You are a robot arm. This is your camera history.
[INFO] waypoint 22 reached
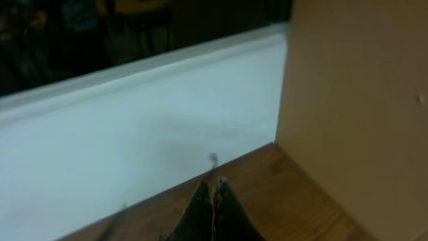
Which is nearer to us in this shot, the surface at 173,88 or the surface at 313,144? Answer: surface at 173,88
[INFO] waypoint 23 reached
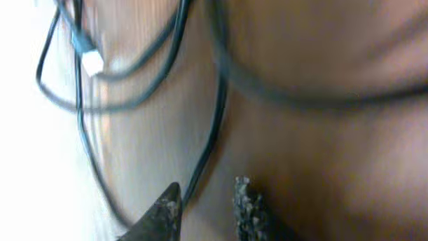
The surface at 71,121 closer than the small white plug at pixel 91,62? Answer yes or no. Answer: No
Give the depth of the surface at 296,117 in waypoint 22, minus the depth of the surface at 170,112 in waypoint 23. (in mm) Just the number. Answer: 510
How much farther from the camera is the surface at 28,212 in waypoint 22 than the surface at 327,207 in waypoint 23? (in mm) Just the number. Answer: 390
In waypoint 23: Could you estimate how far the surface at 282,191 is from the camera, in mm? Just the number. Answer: 84
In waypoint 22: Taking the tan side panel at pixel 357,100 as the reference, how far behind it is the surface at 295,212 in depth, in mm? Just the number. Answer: 151
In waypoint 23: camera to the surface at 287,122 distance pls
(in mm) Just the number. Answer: 82
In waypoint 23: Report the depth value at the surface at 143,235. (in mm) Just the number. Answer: 56
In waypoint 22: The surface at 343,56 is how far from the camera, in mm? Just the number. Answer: 445
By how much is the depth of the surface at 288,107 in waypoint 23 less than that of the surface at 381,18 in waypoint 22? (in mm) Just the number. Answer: 284
